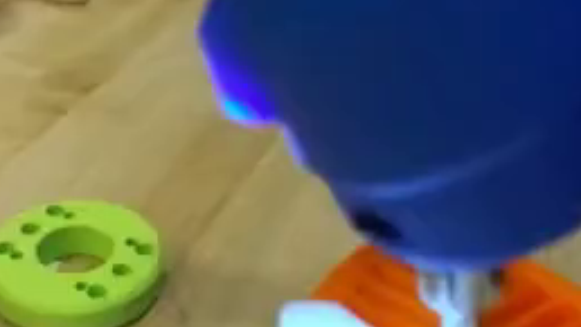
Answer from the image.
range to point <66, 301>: 0.370 m
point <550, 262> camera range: 0.465 m
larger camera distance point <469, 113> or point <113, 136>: Point <113, 136>
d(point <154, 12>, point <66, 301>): 0.382 m
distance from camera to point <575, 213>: 0.091 m
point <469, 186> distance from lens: 0.084 m
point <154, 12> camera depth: 0.701 m
